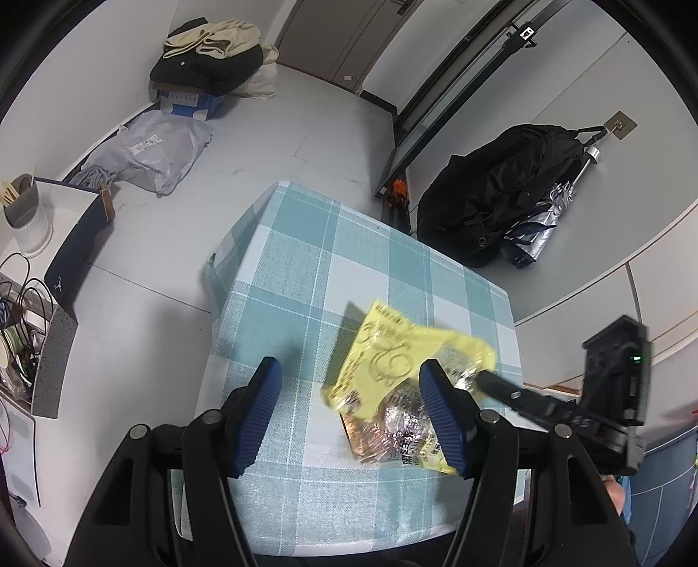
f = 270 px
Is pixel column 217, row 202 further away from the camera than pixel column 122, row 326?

Yep

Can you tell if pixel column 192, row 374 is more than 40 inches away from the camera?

Nope

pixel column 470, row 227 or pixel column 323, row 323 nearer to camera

Pixel column 323, row 323

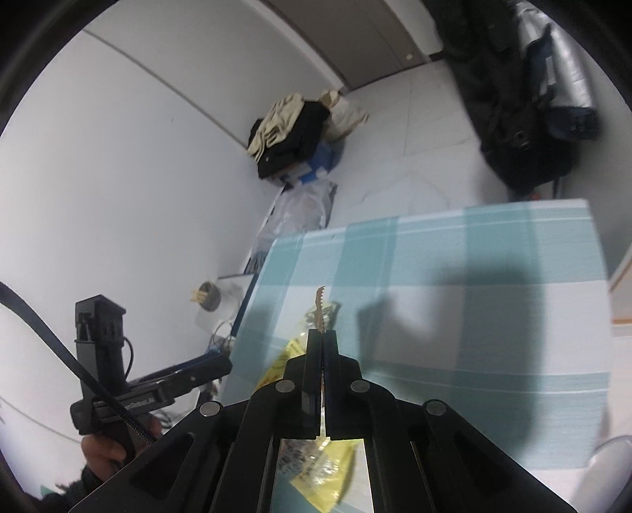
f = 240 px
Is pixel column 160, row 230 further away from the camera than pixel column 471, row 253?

Yep

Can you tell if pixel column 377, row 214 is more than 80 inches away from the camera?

Nope

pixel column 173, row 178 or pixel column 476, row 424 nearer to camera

Pixel column 476, row 424

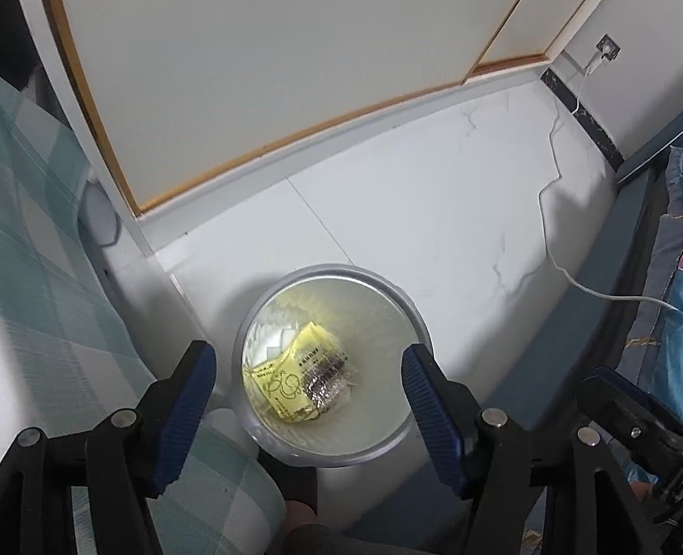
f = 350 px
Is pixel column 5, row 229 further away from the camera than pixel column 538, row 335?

Nope

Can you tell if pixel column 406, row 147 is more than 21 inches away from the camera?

Yep

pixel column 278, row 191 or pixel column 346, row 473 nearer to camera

Pixel column 346, row 473

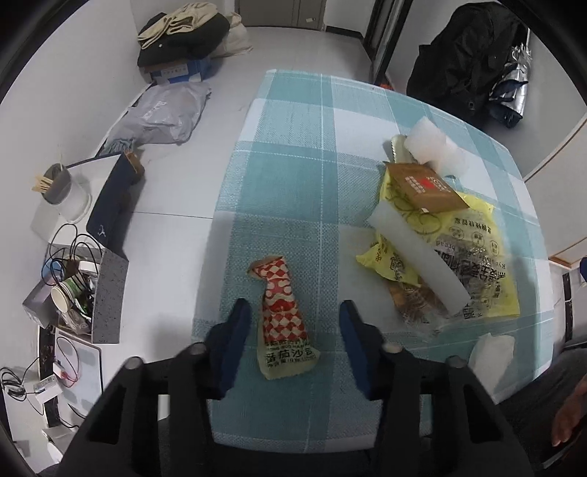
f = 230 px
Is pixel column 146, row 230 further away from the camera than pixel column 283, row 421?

Yep

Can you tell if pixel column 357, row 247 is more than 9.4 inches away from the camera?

Nope

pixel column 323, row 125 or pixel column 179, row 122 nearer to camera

Pixel column 323, row 125

